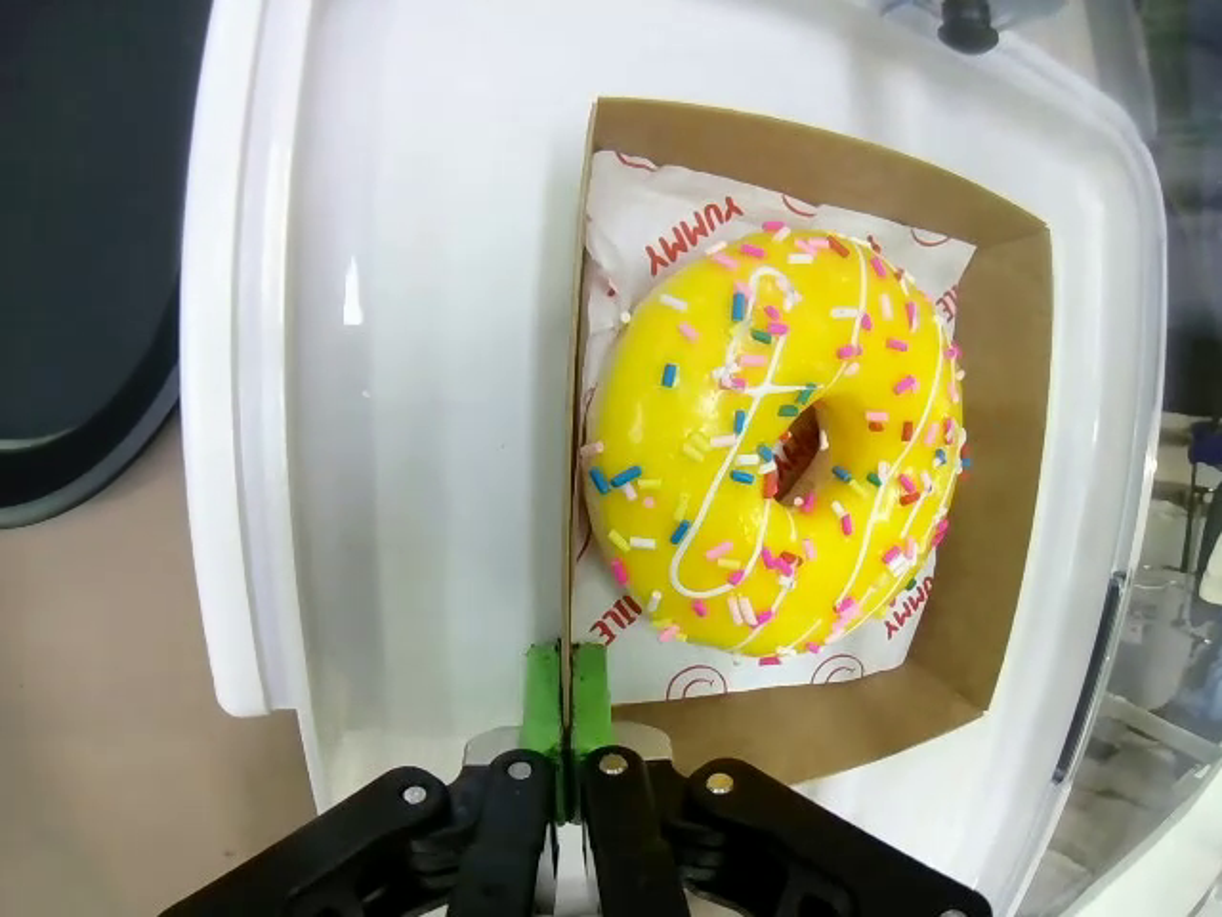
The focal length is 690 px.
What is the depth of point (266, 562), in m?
0.112
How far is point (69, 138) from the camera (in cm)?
10.1
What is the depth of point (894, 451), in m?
0.134
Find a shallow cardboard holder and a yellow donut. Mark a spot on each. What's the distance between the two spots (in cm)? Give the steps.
Shallow cardboard holder: pixel (799, 734), depth ≈ 16.7 cm
Yellow donut: pixel (787, 323), depth ≈ 12.0 cm
Difference in the image plane ≈ 9.7 cm
Depth difference = 16.7 - 12.0 = 4.7 cm
Straight-line distance = sqrt(difference in the image plane^2 + depth difference^2) = sqrt(9.7^2 + 4.7^2) = 10.8 cm
